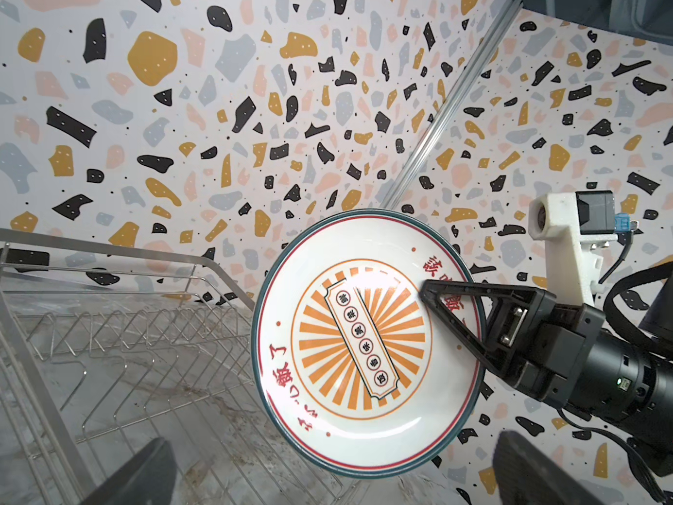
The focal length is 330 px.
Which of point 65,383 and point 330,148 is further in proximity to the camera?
point 330,148

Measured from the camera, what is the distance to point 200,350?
532 millimetres

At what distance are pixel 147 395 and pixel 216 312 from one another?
27.1 centimetres

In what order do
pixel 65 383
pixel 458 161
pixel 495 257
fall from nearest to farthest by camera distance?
pixel 65 383, pixel 495 257, pixel 458 161

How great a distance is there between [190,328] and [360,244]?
0.430 m

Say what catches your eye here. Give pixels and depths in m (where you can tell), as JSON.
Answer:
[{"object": "orange sunburst plate", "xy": [358, 411], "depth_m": 0.234}, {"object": "silver wire dish rack", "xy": [100, 326]}]

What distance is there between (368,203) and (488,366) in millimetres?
700

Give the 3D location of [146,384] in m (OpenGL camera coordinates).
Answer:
(-0.245, -0.159, -0.410)

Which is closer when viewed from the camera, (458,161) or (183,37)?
(183,37)

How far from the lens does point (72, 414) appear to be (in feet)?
1.069

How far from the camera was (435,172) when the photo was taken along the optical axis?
0.907 meters

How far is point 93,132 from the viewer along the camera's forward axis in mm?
455

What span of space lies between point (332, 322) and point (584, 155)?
2.577 feet

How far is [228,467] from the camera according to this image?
1.234 ft

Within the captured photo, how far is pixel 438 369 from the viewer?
0.255 m

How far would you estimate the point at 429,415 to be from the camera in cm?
24.2

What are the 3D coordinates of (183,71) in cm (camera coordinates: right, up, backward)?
(-22.4, 24.6, -49.1)

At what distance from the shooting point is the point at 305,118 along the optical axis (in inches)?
25.97
